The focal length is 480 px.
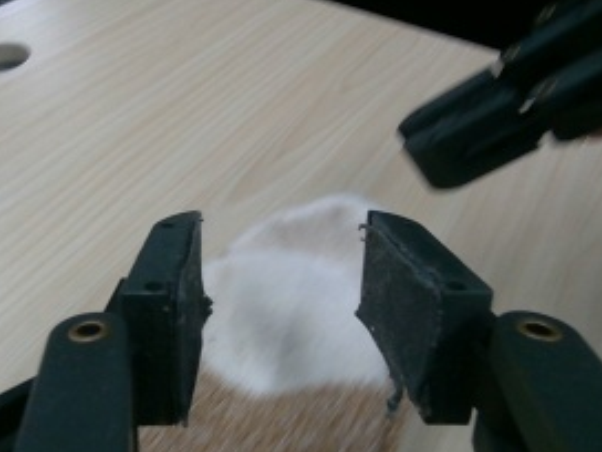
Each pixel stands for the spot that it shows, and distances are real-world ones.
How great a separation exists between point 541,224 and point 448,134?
0.164 m

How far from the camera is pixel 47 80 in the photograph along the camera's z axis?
352mm

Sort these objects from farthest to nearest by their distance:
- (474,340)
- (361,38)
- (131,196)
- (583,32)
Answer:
(361,38), (131,196), (583,32), (474,340)

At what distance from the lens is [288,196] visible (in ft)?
0.980

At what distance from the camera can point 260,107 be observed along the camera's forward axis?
353 millimetres

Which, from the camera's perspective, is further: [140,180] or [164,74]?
[164,74]

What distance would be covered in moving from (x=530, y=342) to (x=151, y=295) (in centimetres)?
5.1

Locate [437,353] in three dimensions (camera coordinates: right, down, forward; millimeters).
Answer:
(19, 18, 72)

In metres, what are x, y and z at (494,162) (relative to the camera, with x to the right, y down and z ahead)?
(0.066, -0.022, 0.173)

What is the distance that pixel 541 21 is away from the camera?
0.621 feet

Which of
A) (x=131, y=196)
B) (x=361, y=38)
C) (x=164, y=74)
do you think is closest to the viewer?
(x=131, y=196)

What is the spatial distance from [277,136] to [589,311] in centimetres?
20.7

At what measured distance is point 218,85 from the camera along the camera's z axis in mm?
367

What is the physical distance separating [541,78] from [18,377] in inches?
9.68

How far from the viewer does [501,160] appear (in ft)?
0.566

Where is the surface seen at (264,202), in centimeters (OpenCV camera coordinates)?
(-2.3, -1.4, 29.3)

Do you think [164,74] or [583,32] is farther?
[164,74]

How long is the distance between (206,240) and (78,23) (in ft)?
0.929

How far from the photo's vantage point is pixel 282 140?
13.08 inches

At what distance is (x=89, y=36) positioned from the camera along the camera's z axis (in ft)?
1.309

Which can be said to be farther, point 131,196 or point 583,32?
point 131,196

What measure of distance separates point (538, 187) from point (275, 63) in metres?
0.216

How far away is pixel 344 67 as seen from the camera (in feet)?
1.306
